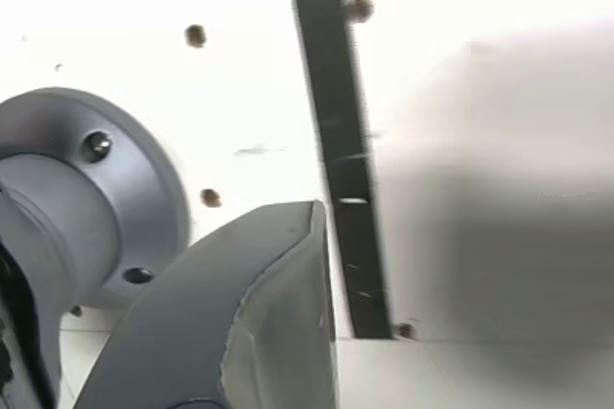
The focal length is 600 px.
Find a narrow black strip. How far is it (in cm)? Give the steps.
Pixel: (345, 171)
Edge pixels: (322, 166), (368, 159)
Size in the image = sqrt((368 - 322)**2 + (166 - 159)**2) = 47 px
Physical size ~ 1.8 cm
Distance = focal length * physical size / size in the image = 600 * 1.8 / 47 = 23.0 cm
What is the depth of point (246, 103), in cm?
23.5
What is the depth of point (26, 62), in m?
0.25
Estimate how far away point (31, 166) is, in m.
0.24
